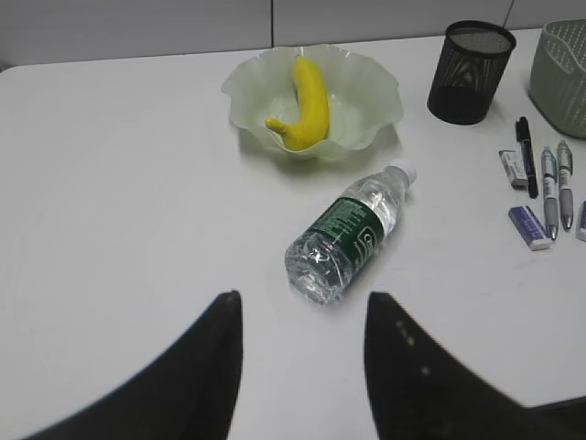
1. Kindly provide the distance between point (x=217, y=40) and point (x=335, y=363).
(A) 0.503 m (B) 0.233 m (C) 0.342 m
(A)
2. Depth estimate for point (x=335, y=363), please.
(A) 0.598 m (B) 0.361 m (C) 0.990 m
(B)
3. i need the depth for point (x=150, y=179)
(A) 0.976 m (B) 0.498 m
(B)
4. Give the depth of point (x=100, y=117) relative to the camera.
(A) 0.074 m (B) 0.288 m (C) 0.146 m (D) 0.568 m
(D)
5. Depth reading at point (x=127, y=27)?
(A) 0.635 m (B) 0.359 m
(A)
